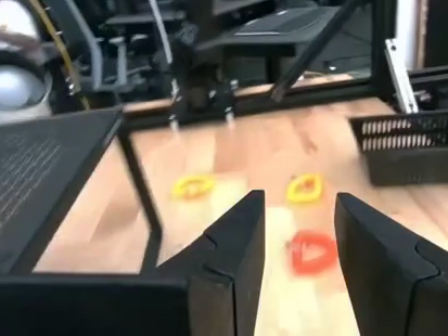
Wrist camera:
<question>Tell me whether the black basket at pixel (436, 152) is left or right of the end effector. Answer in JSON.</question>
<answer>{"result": "right"}</answer>
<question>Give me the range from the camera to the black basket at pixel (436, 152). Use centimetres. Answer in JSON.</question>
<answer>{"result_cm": 39.8}</answer>
